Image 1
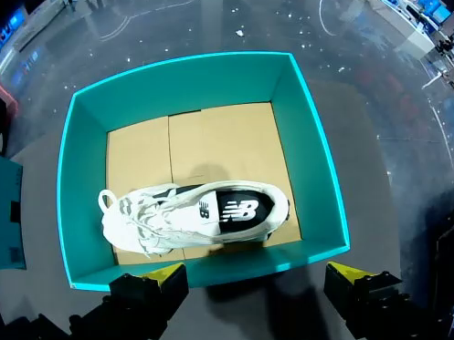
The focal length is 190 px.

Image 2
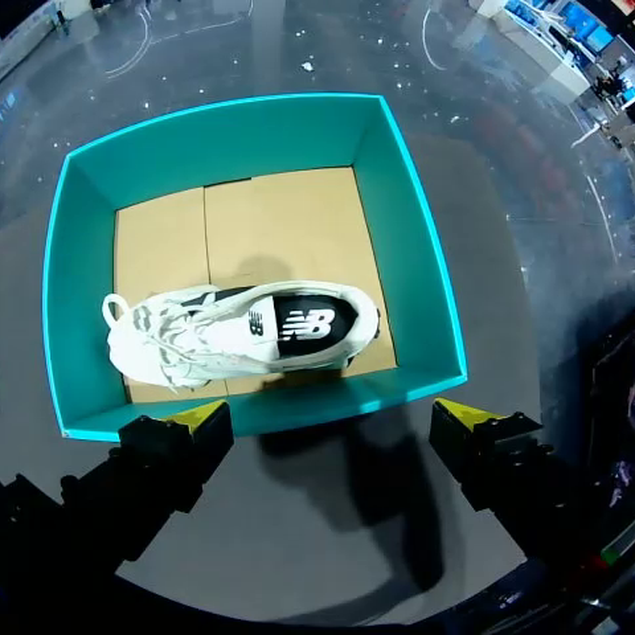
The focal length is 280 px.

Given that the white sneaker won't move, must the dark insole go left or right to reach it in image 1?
left
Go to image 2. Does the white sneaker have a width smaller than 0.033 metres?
no
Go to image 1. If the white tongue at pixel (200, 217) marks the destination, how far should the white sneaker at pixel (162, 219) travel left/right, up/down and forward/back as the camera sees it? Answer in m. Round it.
right by 0.06 metres, up by 0.00 metres and back by 0.01 metres
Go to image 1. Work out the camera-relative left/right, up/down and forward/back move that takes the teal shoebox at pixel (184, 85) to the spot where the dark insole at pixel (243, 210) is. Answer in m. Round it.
right by 0.10 metres, down by 0.20 metres and forward by 0.02 metres
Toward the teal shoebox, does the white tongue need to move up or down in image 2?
up
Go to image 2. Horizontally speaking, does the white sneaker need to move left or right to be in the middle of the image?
right
